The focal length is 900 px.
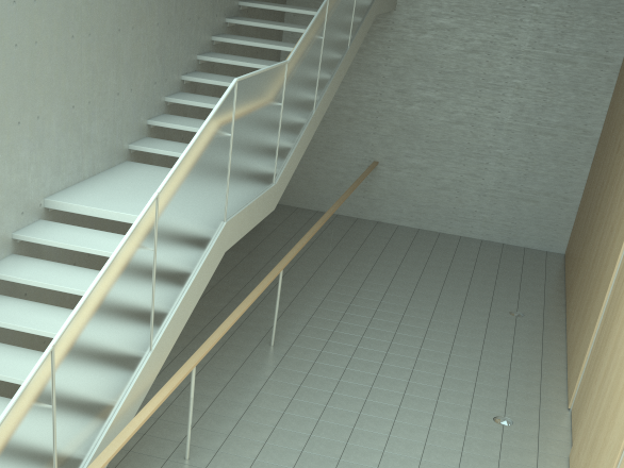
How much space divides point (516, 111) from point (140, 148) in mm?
6723

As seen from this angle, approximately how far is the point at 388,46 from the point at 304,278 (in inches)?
164

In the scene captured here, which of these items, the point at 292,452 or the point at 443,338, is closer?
the point at 292,452

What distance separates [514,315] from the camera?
38.1 feet

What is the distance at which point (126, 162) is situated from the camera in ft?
31.0

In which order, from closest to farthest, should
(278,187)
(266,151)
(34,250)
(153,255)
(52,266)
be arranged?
1. (153,255)
2. (52,266)
3. (34,250)
4. (266,151)
5. (278,187)

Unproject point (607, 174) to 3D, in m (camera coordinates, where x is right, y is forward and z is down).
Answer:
(3.41, 11.67, -0.59)

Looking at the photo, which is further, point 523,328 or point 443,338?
point 523,328

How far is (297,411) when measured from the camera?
8.21 metres

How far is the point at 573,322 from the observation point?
35.3 ft

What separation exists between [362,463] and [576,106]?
8.25 m

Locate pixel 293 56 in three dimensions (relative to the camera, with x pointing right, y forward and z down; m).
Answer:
(-0.18, 8.95, -1.46)

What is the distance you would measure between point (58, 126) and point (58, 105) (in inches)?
5.9

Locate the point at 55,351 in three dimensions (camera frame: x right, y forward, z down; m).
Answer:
(-1.33, 4.73, 0.57)

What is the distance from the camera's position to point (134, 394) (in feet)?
19.5

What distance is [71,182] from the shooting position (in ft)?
27.3

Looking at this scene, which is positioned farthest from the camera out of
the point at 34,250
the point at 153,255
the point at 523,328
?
the point at 523,328

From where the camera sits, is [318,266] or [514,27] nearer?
[318,266]

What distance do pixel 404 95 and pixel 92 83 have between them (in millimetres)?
6947

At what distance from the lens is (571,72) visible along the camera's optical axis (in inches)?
557

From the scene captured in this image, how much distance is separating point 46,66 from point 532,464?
508cm

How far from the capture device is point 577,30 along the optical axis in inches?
552

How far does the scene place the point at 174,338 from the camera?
6.64 meters
